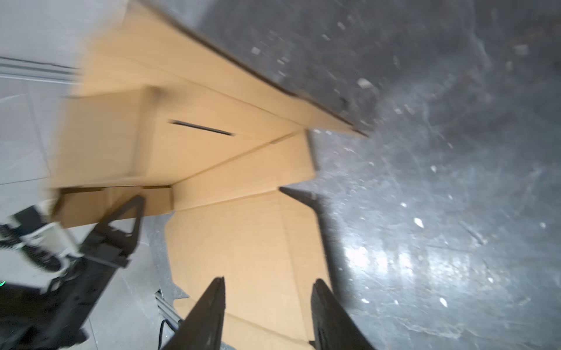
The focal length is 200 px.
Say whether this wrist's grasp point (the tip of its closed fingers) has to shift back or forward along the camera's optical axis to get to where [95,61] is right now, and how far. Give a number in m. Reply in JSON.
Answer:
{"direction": "back", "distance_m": 0.019}

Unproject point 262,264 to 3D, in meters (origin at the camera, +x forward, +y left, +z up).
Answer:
(0.254, 0.008, -0.107)

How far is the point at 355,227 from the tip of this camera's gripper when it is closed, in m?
0.113

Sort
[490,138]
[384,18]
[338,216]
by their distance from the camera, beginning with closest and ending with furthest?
1. [490,138]
2. [384,18]
3. [338,216]

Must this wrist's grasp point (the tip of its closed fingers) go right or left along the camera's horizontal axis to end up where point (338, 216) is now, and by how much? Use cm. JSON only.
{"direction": "right", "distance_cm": 6.6}

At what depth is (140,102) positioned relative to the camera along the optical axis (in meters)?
0.095

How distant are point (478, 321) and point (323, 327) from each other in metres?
0.135

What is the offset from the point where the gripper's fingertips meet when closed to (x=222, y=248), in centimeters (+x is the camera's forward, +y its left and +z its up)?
(21.5, 7.1, -5.7)

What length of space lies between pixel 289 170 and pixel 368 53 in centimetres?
11.4

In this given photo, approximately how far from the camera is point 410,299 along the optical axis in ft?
0.514

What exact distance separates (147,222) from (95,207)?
1.068ft

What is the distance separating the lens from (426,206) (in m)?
0.139

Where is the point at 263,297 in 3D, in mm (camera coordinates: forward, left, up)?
(261, 6, -151)

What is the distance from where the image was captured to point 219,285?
0.085m

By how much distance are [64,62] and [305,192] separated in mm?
808

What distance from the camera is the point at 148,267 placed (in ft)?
2.260

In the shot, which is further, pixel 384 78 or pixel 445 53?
pixel 384 78

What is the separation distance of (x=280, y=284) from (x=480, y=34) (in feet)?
0.846

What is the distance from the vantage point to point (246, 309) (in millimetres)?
291

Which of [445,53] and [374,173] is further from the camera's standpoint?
[374,173]

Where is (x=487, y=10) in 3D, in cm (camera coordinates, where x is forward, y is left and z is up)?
(10.6, -11.8, 8.4)

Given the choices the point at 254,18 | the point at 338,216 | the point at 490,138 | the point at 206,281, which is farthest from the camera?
the point at 206,281

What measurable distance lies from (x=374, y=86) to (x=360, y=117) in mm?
22

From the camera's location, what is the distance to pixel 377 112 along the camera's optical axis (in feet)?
0.486

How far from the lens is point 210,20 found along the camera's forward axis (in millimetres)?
250

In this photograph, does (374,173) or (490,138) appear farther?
(374,173)

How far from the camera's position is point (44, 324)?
25.2 centimetres
